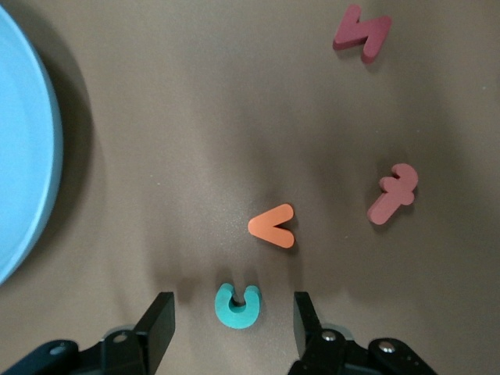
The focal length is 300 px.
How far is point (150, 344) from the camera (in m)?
0.120
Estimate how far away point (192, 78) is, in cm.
17.1
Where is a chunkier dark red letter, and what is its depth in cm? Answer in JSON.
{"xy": [361, 33], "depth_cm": 15.6}
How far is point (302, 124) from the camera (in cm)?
16.4
